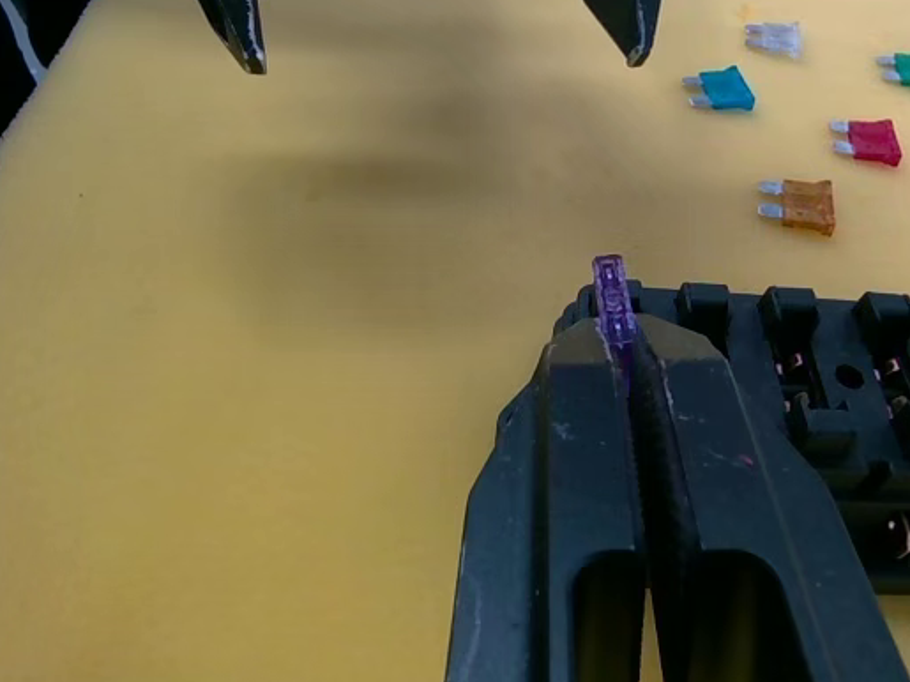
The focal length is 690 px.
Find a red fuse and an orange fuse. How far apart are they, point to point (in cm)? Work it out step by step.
Red fuse: pixel (868, 140), depth: about 18.7 cm
Orange fuse: pixel (796, 205), depth: about 16.8 cm
Offset across the image: about 3.4 cm
Depth offset = 18.7 - 16.8 = 1.9 cm
Straight-line distance = sqrt(offset across the image^2 + depth offset^2) = sqrt(3.4^2 + 1.9^2) = 3.9 cm
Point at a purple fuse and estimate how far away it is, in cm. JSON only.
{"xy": [612, 299], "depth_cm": 10.8}
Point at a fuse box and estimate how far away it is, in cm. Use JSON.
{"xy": [905, 401], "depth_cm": 11.0}
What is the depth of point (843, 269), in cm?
15.9
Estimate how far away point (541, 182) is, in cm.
16.8
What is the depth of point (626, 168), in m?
0.175
